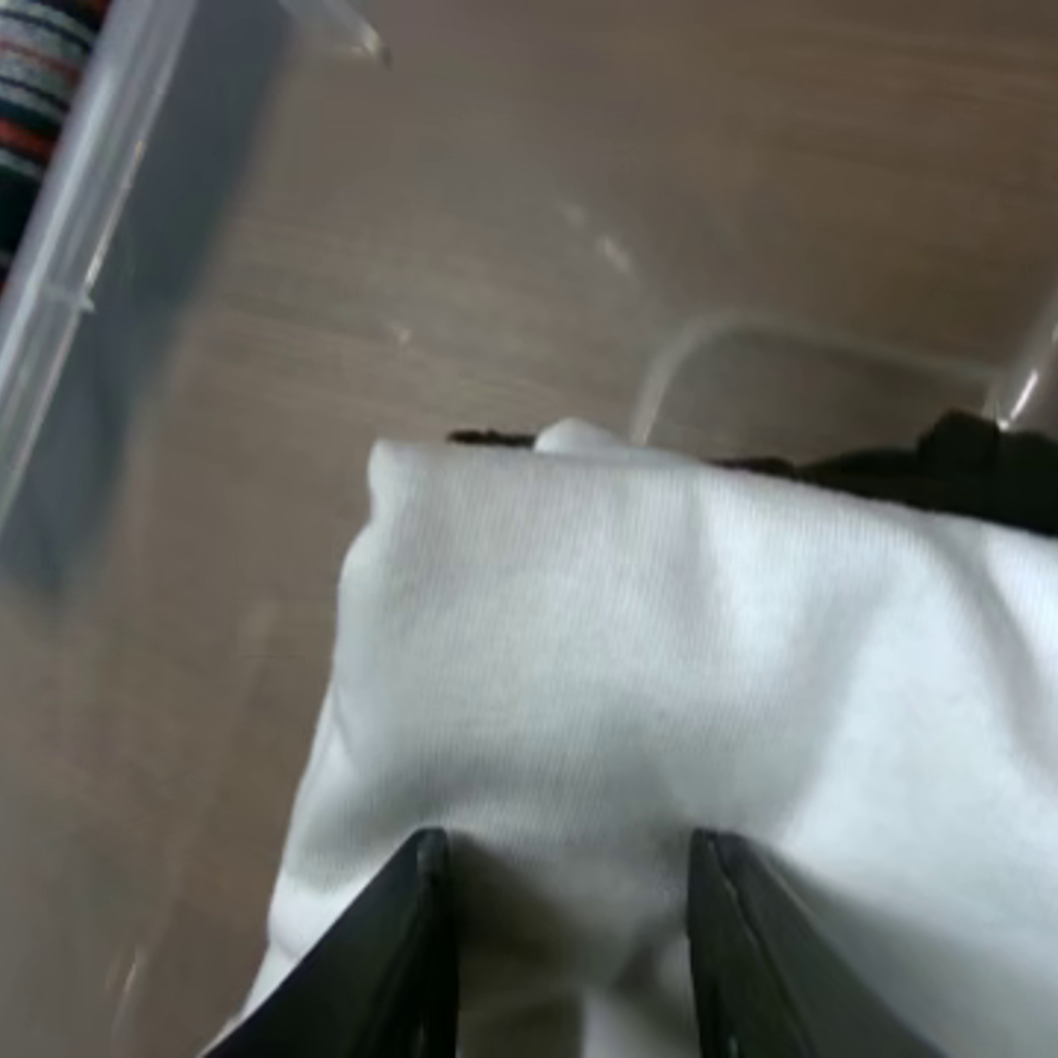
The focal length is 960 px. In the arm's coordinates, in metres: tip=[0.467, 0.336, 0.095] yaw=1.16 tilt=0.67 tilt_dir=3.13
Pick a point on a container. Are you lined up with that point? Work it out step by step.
Container: pixel (686, 221)
Spot straight below the gripper: (594, 875)
Gap right in the picture ≈ -0.013 m (measured parallel to the ground, though from here the point appears right of the landing spot)
Gap up in the picture ≈ 0.124 m
Picture right, in the arm's axes = (cos(yaw), sin(yaw)) = (cos(1.16), sin(1.16)) = (0.399, 0.917)
Picture up, in the arm's axes = (-sin(yaw), cos(yaw)) = (-0.917, 0.399)
Move = gap right · picture right + gap up · picture up = -0.013 · (0.399, 0.917) + 0.124 · (-0.917, 0.399) = (-0.119, 0.038) m
New position = tip + move = (0.467, 0.336) + (-0.119, 0.038) = (0.348, 0.374) m
Distance to move = √((-0.119)² + 0.038²) = 0.125 m
Lined up (within 0.02 m)? 0.125 ≥ 0.02, so no
